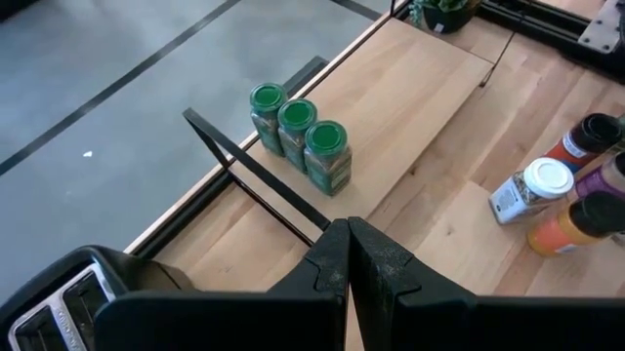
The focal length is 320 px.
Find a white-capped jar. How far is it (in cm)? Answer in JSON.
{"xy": [539, 184], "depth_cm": 33.9}
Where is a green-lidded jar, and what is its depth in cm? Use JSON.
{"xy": [326, 151], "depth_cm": 32.5}
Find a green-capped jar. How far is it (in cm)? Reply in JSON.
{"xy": [298, 111], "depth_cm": 35.1}
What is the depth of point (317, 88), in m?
0.503
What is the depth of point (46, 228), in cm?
135.1
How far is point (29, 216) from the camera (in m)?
1.384
